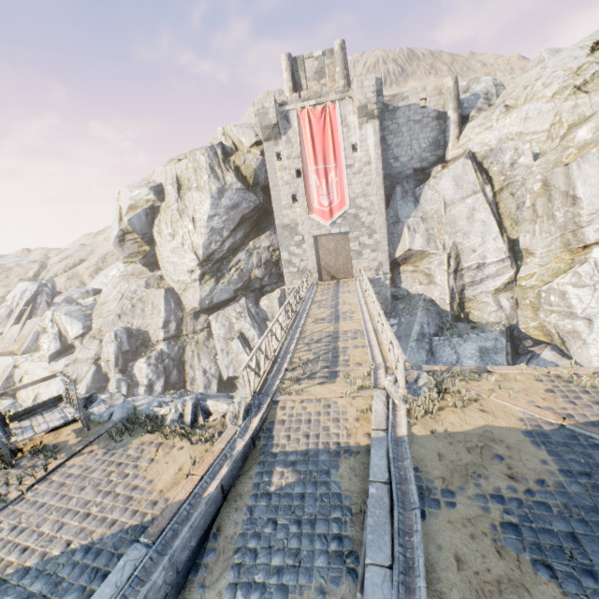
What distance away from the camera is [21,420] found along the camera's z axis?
8391 mm

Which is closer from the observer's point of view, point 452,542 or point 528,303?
point 452,542

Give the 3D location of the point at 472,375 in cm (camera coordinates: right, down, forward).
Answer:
(486, 215, 844)

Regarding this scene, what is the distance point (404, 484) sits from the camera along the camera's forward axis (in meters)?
5.50

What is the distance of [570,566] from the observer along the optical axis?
13.0 ft

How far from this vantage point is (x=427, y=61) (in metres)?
79.6

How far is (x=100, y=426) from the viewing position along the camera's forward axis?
8883mm

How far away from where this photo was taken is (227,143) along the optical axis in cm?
2820

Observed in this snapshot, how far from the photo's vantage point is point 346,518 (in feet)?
18.4

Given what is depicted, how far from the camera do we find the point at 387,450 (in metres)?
6.19

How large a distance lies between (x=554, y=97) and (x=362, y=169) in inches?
506

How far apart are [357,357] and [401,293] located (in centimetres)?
1623

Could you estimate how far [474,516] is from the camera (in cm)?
479

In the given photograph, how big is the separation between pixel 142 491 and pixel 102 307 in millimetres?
29426

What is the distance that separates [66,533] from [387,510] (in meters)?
5.82

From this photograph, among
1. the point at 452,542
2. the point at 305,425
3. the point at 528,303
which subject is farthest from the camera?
the point at 528,303

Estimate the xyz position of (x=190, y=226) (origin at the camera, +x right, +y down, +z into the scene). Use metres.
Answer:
(-9.70, -6.54, 26.66)

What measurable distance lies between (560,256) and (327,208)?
15671 mm

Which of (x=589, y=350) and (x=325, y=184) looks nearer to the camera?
(x=589, y=350)

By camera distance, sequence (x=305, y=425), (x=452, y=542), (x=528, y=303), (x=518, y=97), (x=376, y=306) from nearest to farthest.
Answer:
(x=452, y=542) → (x=305, y=425) → (x=376, y=306) → (x=528, y=303) → (x=518, y=97)

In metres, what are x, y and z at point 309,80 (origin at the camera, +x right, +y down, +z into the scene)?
(0.89, -19.89, 27.14)

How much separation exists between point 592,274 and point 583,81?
13579mm
